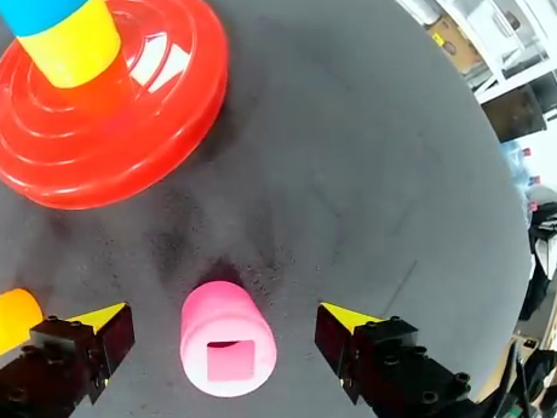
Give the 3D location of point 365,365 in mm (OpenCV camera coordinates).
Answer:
(28, 46, 64)

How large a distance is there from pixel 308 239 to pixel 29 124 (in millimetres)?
167

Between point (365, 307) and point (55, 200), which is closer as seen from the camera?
point (55, 200)

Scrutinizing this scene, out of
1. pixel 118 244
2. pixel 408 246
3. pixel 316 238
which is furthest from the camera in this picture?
pixel 408 246

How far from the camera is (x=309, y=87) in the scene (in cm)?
15.4

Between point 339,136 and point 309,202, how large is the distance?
0.05m

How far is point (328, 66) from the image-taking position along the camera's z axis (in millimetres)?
161

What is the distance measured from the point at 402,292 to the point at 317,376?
0.08 m

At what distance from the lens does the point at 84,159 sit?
3.53 inches

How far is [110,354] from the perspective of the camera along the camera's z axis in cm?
6.7

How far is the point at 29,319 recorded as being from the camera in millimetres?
80

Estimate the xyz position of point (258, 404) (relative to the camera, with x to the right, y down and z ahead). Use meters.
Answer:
(-0.007, 0.119, 0.123)

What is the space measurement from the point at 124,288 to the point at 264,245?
0.257 feet

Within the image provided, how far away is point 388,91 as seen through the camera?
0.17 meters

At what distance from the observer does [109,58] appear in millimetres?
96

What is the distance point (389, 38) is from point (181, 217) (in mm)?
242

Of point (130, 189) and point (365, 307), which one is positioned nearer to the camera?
point (130, 189)

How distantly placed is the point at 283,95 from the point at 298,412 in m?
0.20

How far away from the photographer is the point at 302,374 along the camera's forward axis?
13.3 cm

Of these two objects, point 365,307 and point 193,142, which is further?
point 365,307

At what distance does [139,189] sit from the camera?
0.11 m

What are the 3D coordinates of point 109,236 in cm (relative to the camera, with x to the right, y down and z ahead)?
(-8.6, 1.4, 11.1)

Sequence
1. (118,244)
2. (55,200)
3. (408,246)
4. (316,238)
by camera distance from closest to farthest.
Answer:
(55,200)
(118,244)
(316,238)
(408,246)
